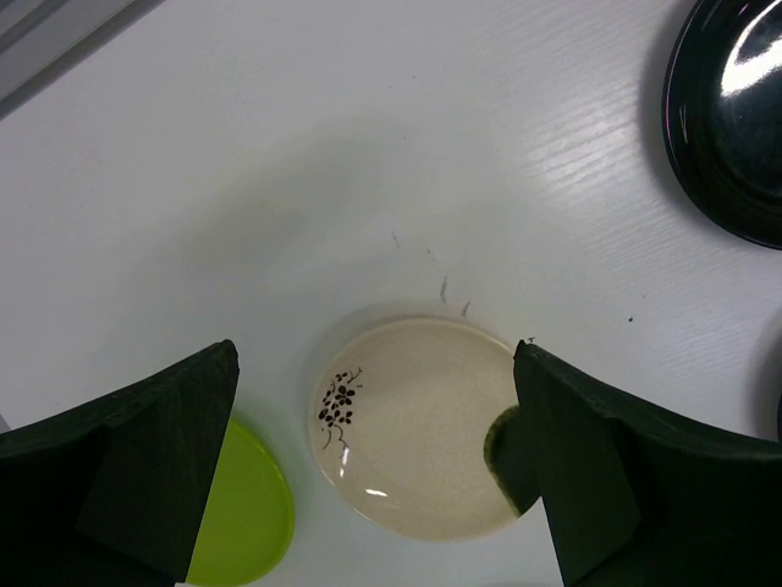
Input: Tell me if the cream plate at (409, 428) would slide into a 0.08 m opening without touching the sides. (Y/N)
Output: N
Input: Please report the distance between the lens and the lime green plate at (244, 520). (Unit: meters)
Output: 0.34 m
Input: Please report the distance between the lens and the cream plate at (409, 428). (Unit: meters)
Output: 0.30 m
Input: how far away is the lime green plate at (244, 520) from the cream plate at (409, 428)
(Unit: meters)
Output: 0.14 m
